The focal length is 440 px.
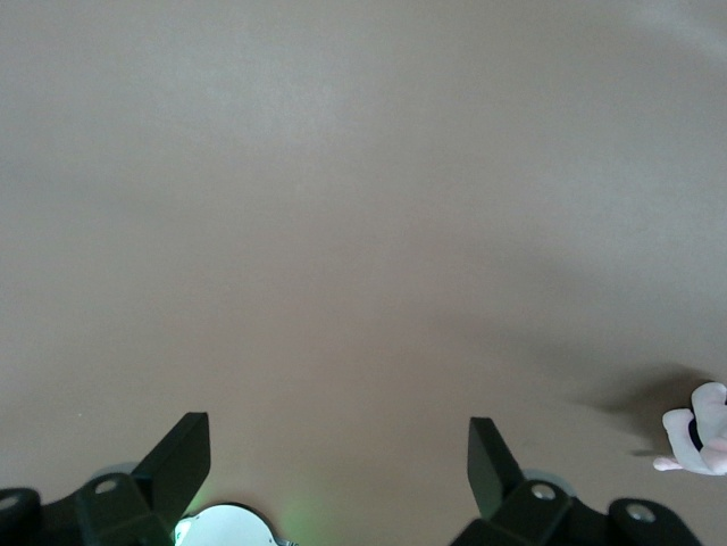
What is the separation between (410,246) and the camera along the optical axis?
0.585 metres

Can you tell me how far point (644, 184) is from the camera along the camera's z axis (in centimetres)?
54.3

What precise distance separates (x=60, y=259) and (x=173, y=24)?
0.363 metres

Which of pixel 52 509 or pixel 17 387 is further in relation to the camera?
pixel 17 387

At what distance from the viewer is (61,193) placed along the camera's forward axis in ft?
1.991

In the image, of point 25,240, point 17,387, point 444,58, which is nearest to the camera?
point 444,58

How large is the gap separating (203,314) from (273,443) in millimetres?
223

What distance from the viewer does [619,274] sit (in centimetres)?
57.1

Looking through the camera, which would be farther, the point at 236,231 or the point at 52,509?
the point at 236,231

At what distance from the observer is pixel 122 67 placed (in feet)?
1.841

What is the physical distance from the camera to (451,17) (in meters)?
0.517

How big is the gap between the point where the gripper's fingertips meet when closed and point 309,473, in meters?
0.573

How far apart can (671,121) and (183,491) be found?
2.065 feet

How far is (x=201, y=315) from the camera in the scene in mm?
632

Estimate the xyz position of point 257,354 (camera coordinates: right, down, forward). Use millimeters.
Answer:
(-159, 111, 639)

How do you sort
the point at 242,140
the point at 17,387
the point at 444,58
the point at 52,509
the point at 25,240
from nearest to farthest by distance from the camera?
the point at 52,509 < the point at 444,58 < the point at 242,140 < the point at 25,240 < the point at 17,387

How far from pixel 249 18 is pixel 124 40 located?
0.165m

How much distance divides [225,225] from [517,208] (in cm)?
38.7

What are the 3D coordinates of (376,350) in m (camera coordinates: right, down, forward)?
(0.014, 0.103, 0.623)

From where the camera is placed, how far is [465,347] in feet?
2.004

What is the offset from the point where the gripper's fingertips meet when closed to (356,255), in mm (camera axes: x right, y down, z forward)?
(-4, -92, 429)

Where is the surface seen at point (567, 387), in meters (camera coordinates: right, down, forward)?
(0.281, 0.153, 0.613)

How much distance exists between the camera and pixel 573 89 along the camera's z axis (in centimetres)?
52.5

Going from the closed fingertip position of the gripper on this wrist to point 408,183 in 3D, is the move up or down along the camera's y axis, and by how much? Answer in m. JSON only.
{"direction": "up", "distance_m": 0.183}

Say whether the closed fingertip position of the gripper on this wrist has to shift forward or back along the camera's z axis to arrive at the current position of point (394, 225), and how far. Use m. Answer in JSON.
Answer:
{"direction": "forward", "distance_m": 0.415}

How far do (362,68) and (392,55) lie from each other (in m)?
0.039

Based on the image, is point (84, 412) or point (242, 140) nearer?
point (242, 140)
